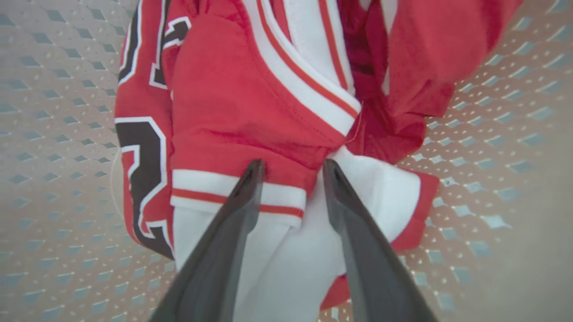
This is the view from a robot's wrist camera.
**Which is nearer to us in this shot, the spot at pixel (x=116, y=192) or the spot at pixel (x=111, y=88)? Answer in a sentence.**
It looks like the spot at pixel (x=111, y=88) is nearer.

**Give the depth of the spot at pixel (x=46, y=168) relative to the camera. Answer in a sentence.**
It's 4.4 in away.

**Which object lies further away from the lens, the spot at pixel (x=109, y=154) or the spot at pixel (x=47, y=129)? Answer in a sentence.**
That would be the spot at pixel (x=109, y=154).

